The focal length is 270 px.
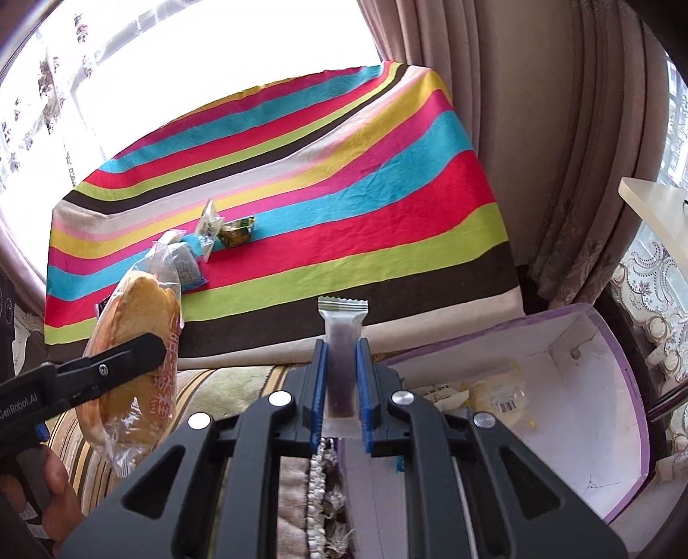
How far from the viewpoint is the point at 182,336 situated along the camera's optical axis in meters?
0.24

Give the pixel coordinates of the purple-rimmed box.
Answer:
[602,387]

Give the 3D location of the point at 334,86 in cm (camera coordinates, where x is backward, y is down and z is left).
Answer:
(-50.1, -46.4, 2.1)

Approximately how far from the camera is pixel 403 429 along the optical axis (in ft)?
0.23

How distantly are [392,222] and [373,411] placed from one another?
255 mm

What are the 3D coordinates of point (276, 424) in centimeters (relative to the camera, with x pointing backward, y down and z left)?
(-6.9, 4.2, 2.0)

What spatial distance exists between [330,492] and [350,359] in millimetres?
118

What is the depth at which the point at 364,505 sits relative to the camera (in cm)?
21.4

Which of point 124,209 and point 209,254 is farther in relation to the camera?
point 124,209

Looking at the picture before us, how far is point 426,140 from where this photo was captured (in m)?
0.29

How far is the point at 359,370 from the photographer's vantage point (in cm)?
9.9

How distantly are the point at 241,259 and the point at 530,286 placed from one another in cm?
100.1

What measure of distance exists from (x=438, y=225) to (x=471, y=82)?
0.37 meters

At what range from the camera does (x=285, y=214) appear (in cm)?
35.3

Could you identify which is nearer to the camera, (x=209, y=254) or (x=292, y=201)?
(x=209, y=254)

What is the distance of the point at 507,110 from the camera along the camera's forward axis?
0.42 meters

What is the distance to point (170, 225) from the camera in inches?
16.19

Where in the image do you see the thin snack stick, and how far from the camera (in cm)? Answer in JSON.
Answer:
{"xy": [342, 366], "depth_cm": 11.7}
